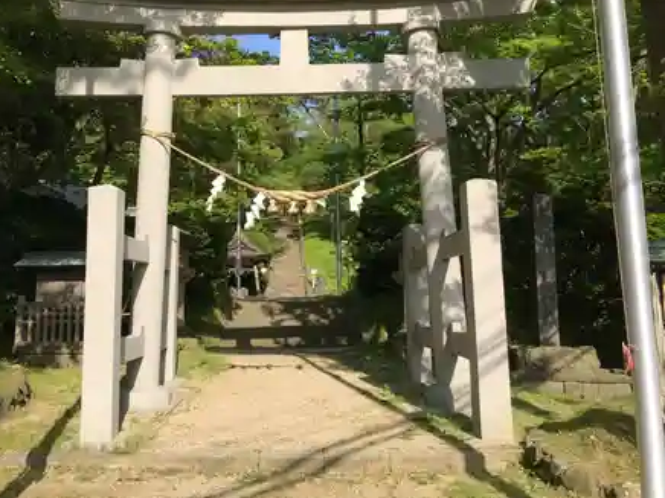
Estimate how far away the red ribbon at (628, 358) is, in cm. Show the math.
Opposite edges: (626, 342), (630, 375)
Physical size ≈ 17.4 cm
Apparent size = √((630 − 626)² + (375 − 342)²) = 33 px
Focal length ≈ 700 px
Distance = focal length × physical size / apparent size = 700 × 17.4 / 33 = 369.1 cm
